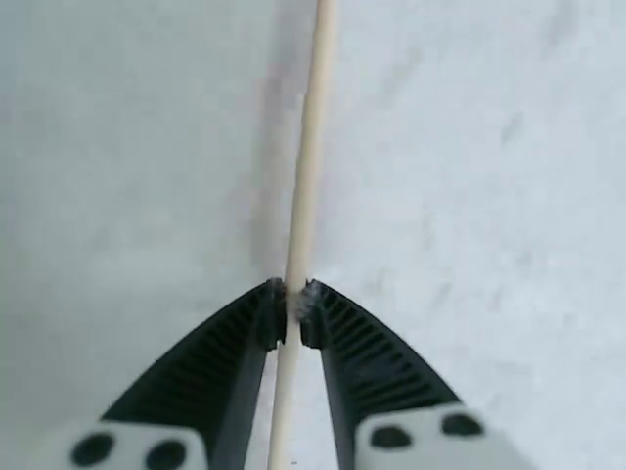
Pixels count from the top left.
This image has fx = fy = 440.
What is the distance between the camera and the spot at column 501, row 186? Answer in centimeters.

Roughly 17.2 centimeters

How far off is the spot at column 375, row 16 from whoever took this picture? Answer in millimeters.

Roughly 156 millimeters

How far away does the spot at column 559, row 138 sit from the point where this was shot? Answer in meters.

Roughly 0.168 meters

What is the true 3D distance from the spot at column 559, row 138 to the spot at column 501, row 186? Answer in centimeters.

Roughly 2.7 centimeters

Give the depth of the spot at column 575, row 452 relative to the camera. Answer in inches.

Roughly 8.3 inches

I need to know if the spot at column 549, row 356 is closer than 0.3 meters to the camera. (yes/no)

Yes

